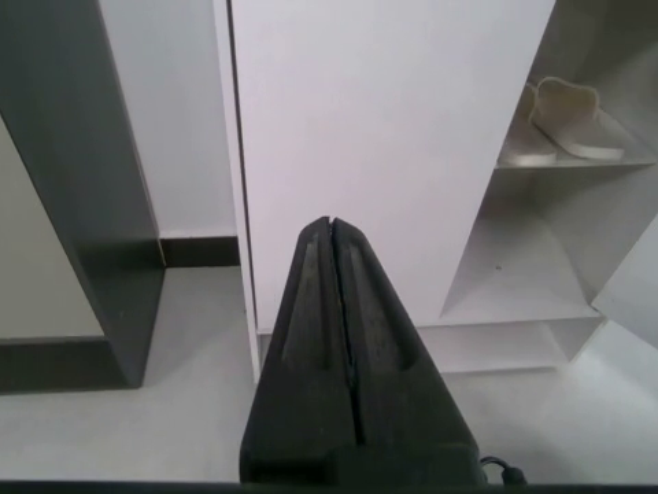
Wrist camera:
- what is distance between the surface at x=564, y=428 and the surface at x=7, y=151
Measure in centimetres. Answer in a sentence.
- In the real scene, the surface at x=564, y=428 and the surface at x=7, y=151 are separated by 78.0 centimetres, point to point.
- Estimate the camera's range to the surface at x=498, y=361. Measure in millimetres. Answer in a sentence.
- From the lens, the surface at x=498, y=361 is about 723 millimetres away.
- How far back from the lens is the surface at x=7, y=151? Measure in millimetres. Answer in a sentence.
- Relative to the camera, the surface at x=7, y=151 sits at a depth of 369 millimetres.
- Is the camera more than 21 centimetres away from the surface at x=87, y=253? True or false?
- true
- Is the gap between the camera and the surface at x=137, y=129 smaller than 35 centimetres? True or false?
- false
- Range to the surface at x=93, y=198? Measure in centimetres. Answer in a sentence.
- The surface at x=93, y=198 has a depth from the camera of 51.9 centimetres.
